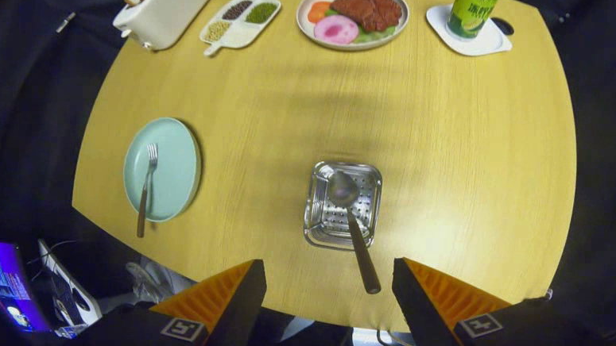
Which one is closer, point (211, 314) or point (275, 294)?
point (211, 314)

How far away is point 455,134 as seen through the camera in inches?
12.77

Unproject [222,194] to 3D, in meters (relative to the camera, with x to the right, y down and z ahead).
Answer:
(-0.141, 0.041, 0.409)

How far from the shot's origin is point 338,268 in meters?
0.344

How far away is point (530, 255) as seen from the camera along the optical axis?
0.263 m

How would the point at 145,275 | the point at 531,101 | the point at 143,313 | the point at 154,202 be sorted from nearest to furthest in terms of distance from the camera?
the point at 143,313 → the point at 531,101 → the point at 154,202 → the point at 145,275

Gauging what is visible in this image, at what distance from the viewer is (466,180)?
311 mm

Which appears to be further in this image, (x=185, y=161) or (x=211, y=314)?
(x=185, y=161)

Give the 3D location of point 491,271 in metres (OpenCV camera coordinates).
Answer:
(0.256, 0.165, 0.278)

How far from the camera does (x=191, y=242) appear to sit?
0.415 meters

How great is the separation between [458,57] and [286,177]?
1.187ft

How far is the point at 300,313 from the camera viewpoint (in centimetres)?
34.8

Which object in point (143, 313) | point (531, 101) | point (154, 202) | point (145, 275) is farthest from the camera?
point (145, 275)

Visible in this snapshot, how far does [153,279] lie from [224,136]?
1.035m

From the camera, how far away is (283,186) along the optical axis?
1.258 ft

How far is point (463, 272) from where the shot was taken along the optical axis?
0.950 feet

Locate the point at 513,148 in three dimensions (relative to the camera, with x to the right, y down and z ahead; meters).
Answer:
(0.302, -0.039, 0.298)

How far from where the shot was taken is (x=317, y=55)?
40.2 centimetres

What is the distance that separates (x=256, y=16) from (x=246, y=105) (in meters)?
0.239

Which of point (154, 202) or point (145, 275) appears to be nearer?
point (154, 202)

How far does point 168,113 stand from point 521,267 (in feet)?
2.315

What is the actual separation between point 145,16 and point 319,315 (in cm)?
72.8

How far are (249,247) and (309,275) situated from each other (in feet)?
0.347
